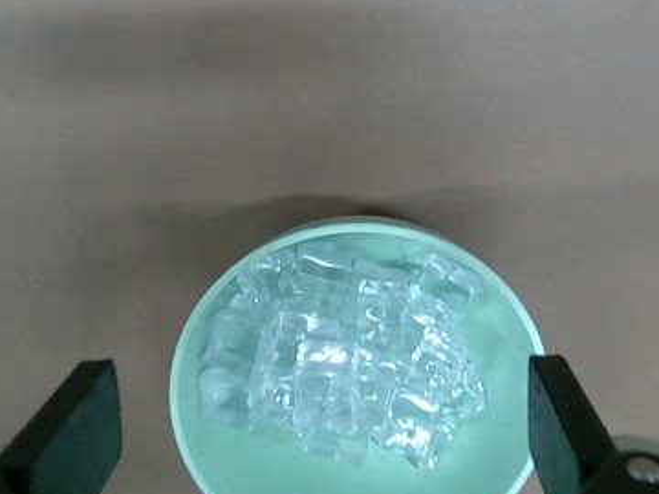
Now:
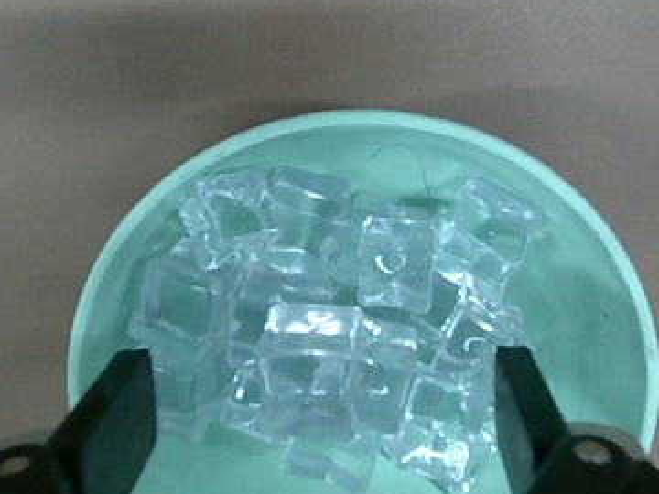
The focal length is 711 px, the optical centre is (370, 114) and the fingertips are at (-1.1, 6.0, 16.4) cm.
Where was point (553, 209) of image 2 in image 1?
[487, 277]
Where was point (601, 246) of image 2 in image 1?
[513, 307]
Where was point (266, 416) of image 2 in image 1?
[296, 414]
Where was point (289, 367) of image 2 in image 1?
[311, 383]
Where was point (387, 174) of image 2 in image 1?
[376, 247]
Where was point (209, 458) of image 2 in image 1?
[257, 443]
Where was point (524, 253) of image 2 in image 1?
[468, 304]
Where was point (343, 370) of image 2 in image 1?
[347, 384]
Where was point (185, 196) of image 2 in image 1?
[242, 272]
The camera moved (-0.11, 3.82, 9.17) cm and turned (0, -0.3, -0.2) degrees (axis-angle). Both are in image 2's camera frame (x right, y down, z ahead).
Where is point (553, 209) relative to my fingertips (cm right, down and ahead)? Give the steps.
Match in image 1: (487, 277)
Lens distortion: small
With the camera's turn undone = (487, 277) rotated by (0, 0.3, 0.2) degrees = (490, 278)
Disparity in y = 278 - 209 = 69 px
Pixels from centre = 278 - 114 = 164 px
Depth = (focal length × move down - pixels from centre × move ahead) / disparity = (711 × 3.82 - 164 × 9.17) / 69 = (2716.02 - 1503.88) / 69 = 1212.14 / 69 = 17.6 cm
Right of the camera = (x - centre x) × depth / focal length = (553 - 370) × 17.6 / 711 = 4.5 cm
Down from the camera = (y - centre y) × depth / focal length = (209 - 114) × 17.6 / 711 = 2.4 cm
Offset = (right, down, depth) - fingertips = (4.5, 2.4, 17.6) - (-1.1, 6.0, 16.4) = (5.6, -3.6, 1.2) cm
Would closing now pinch that exact spot? no
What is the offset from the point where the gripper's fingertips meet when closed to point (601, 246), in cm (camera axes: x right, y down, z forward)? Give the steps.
Match in image 1: (513, 307)
Lens distortion: small
With the camera's turn undone = (513, 307) rotated by (0, 0.3, 0.2) degrees = (516, 308)
Disparity in x = 516 - 601 = -85 px
Pixels from centre = 516 - 370 = 146 px
Depth = (focal length × move right - pixels from centre × move ahead) / disparity = (711 × (-0.11) - 146 × 9.17) / (-85) = (-78.21 - 1338.82) / (-85) = -1417.03 / (-85) = 16.7 cm
Right of the camera = (x - centre x) × depth / focal length = (601 - 370) × 16.7 / 711 = 5.4 cm
Down from the camera = (y - centre y) × depth / focal length = (246 - 114) × 16.7 / 711 = 3.1 cm
Offset = (right, down, depth) - fingertips = (5.4, 3.1, 16.7) - (-1.1, 6.0, 16.4) = (6.5, -2.9, 0.3) cm
Would closing now pinch that exact spot? no
